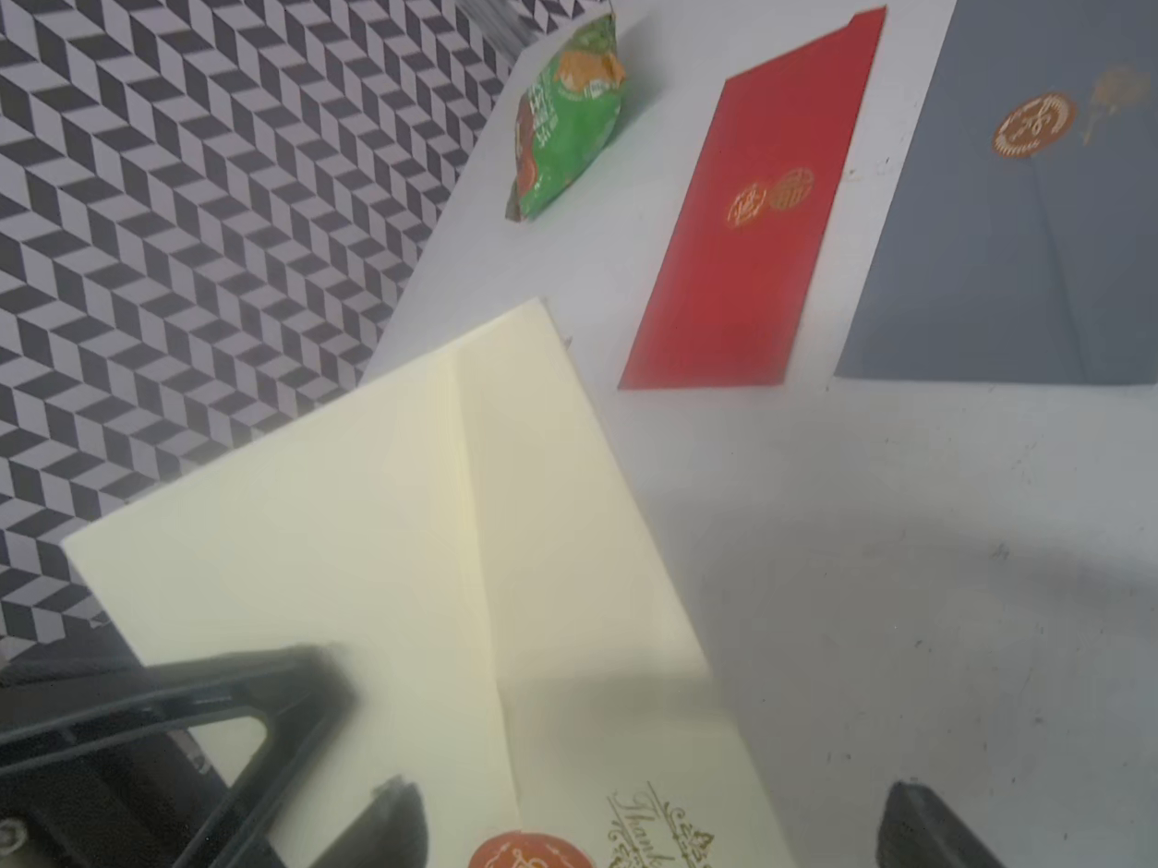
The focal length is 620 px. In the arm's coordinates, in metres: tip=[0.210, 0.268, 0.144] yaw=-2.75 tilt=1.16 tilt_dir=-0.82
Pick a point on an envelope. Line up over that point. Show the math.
Envelope: at (423, 532)
Going straight down, the gripper lands at: (719, 823)
Gap right in the picture ≈ -0.028 m
Gap up in the picture ≈ 0.043 m
Picture right, in the arm's axes = (cos(yaw), sin(yaw)) = (cos(-2.75), sin(-2.75)) = (-0.924, -0.382)
Picture up, in the arm's axes = (-sin(yaw), cos(yaw)) = (0.382, -0.924)
Move = gap right * picture right + gap up * picture up = -0.028 * (-0.924, -0.382) + 0.043 * (0.382, -0.924) = (0.042, -0.029) m
New position = tip + move = (0.210, 0.268) + (0.042, -0.029) = (0.252, 0.239) m
Length of the move = sqrt(0.042^2 + (-0.029)^2) = 0.051 m
Lined up before the move (within 0.02 m)? 0.051 >= 0.02, so no
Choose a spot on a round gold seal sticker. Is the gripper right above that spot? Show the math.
Round gold seal sticker: at (1032, 127)
Going straight down, the gripper lands at: (719, 823)
Gap right in the picture ≈ 0.107 m
Gap up in the picture ≈ 0.232 m
Picture right, in the arm's axes = (cos(yaw), sin(yaw)) = (cos(-2.75), sin(-2.75)) = (-0.924, -0.382)
Picture up, in the arm's axes = (-sin(yaw), cos(yaw)) = (0.382, -0.924)
Move = gap right * picture right + gap up * picture up = 0.107 * (-0.924, -0.382) + 0.232 * (0.382, -0.924) = (-0.010, -0.255) m
New position = tip + move = (0.210, 0.268) + (-0.010, -0.255) = (0.200, 0.013) m
Length of the move = sqrt((-0.010)^2 + (-0.255)^2) = 0.255 m
Lined up (within 0.02 m)? 0.255 >= 0.02, so no
